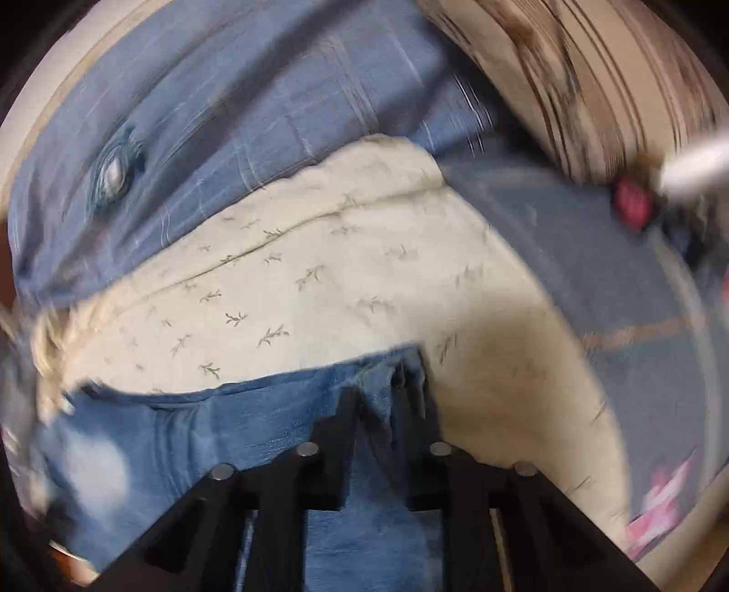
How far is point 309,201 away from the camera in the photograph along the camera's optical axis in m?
0.25

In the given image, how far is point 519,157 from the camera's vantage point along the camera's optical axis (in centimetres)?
29.2

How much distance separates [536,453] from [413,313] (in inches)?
4.40

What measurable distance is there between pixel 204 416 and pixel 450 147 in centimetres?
38.4

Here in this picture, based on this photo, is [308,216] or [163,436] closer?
[163,436]

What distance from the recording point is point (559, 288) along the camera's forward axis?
0.526ft

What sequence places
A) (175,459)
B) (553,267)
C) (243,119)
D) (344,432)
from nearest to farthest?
(344,432) → (175,459) → (553,267) → (243,119)

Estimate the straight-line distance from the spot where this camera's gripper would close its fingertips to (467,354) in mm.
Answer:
62

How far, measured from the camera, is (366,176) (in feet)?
0.79

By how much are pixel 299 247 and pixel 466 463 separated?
0.667 feet

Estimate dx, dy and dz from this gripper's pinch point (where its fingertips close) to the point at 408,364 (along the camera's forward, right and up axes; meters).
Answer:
(0.017, 0.019, 0.013)

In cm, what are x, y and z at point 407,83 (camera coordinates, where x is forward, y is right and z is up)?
(24.5, 4.5, 28.6)

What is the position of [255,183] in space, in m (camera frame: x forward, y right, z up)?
(0.294, -0.140, 0.168)

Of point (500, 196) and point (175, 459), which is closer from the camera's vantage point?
point (175, 459)

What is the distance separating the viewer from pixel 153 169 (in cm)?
26.9

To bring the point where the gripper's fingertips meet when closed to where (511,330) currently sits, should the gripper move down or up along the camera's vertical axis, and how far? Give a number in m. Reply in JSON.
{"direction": "up", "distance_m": 0.030}

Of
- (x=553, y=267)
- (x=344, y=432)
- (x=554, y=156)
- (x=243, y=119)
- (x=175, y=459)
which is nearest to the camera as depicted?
(x=344, y=432)

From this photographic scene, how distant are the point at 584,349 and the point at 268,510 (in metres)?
0.18

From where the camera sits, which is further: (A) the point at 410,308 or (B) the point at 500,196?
(B) the point at 500,196

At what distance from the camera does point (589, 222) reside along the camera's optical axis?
0.19 meters

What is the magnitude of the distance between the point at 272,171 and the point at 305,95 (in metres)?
0.11

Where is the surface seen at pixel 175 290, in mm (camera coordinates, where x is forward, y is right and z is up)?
(263, -222, 34)

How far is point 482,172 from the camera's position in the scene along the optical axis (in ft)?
0.86

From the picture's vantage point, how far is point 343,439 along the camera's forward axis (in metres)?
0.09

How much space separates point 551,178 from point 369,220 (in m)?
0.22

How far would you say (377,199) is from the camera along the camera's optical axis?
22.5 centimetres

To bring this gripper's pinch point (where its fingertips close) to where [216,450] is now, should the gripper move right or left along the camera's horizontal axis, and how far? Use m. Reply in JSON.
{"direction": "left", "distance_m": 0.093}
